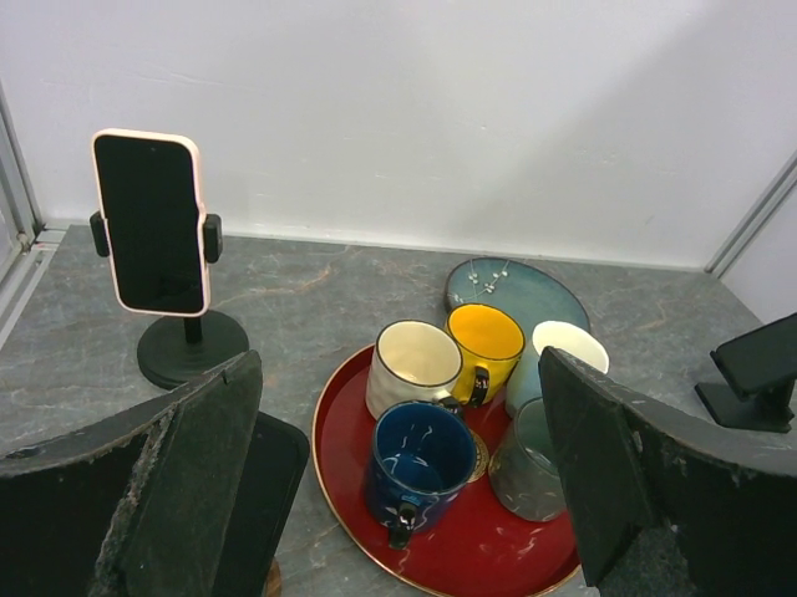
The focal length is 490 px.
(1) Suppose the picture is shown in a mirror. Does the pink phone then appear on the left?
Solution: No
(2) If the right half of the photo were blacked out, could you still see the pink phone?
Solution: Yes
